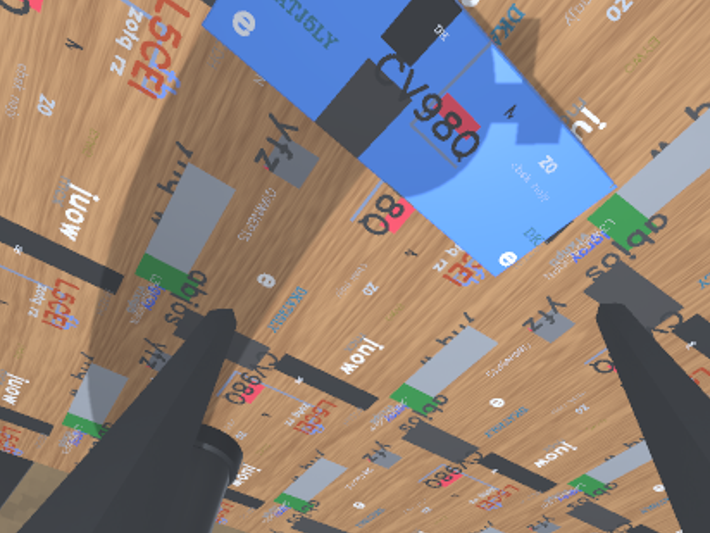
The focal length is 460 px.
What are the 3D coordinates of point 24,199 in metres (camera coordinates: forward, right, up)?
(0.314, -0.207, 0.043)

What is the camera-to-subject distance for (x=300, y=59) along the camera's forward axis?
0.611ft

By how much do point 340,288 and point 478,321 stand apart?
0.342 ft

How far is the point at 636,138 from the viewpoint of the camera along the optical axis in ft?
0.794

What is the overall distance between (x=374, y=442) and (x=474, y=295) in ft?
0.637

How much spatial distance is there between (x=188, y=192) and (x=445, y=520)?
1.436ft

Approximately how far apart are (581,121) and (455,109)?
3.84 inches

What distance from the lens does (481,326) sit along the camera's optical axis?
33.6 centimetres

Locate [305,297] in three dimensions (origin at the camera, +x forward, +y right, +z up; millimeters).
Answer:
(337, -34, -22)

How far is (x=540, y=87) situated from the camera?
0.764 ft

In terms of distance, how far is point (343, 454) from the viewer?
44.9cm

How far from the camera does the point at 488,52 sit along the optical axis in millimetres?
175

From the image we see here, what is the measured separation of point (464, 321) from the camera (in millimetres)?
335

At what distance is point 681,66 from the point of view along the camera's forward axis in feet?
0.715
